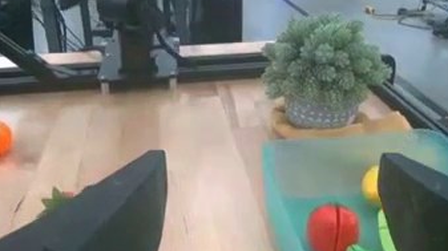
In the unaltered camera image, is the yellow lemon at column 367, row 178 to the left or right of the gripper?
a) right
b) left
a
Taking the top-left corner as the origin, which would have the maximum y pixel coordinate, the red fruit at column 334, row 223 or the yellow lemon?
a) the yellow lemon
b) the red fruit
b
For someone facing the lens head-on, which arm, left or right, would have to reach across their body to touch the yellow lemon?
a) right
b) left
a
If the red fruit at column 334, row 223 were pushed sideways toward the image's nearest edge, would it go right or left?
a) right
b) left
a
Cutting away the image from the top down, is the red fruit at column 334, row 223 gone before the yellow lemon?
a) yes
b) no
b
